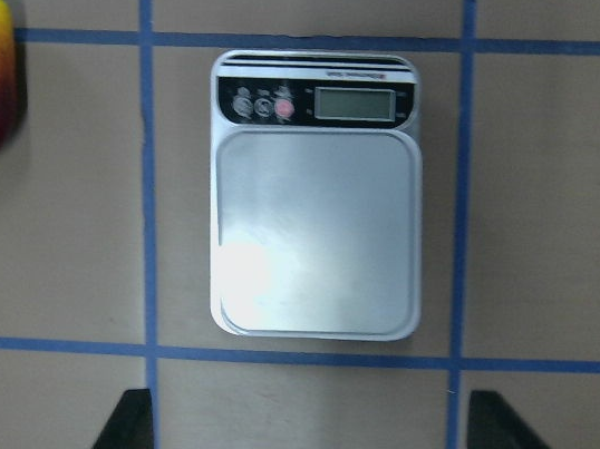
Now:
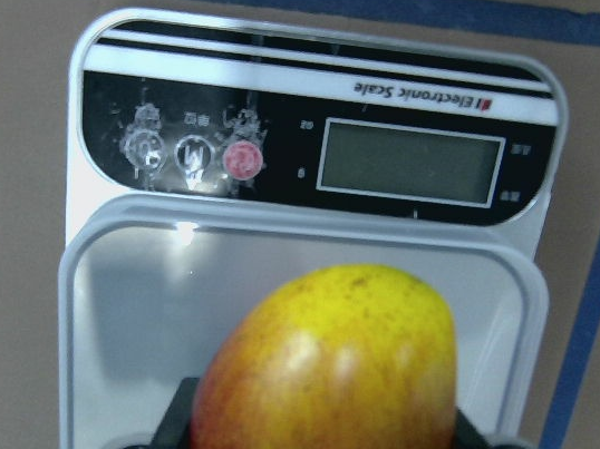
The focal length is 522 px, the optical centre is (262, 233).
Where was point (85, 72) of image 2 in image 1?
[217, 77]
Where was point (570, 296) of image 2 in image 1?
[449, 173]
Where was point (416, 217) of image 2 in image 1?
[361, 127]
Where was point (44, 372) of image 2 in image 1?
[191, 230]
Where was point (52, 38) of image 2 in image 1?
[198, 69]
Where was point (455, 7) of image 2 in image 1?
[369, 41]
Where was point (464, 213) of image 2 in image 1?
[380, 123]
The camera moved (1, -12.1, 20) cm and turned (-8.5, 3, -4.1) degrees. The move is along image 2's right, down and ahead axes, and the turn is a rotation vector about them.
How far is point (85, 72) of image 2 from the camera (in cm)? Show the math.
Same point in image 1: (217, 77)
Lens distortion: small
With the camera's turn undone = (217, 77) rotated by (8.5, -3, 4.1) degrees = (201, -17)
Parallax in x = 201 - 85 = 116 px
Pixels from centre = 201 - 262 = -61 px
Depth = (focal length · move right - pixels from centre · move ahead) / parallax = (522 · 1 - (-61) · 20) / 116 = (522 - (-1220)) / 116 = 1742 / 116 = 15.0 cm
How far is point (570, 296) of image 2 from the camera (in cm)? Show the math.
Same point in image 1: (449, 173)
Lens distortion: small
With the camera's turn undone = (449, 173) rotated by (8.5, -3, 4.1) degrees = (430, 107)
Parallax in y = 107 - 296 = -189 px
Pixels from centre = 107 - 233 = -126 px
Depth = (focal length · move down - pixels from centre · move ahead) / parallax = (522 · (-12.1) - (-126) · 20) / (-189) = (-6316.2 - (-2520)) / (-189) = -3796.2 / (-189) = 20.1 cm
